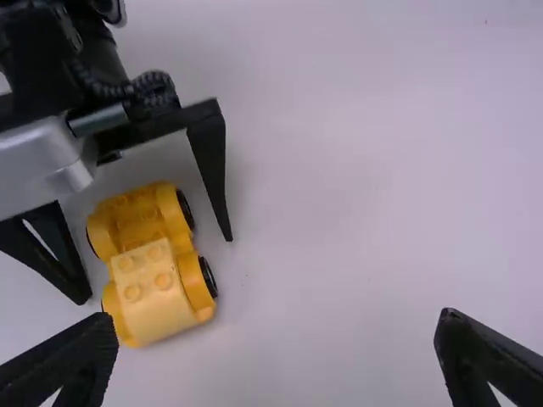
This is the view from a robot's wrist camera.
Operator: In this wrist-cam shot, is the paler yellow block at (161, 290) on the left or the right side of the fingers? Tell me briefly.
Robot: Confirmed: left.
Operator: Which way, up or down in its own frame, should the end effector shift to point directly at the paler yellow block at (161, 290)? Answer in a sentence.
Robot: Move down.
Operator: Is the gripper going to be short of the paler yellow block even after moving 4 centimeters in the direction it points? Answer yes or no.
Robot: yes
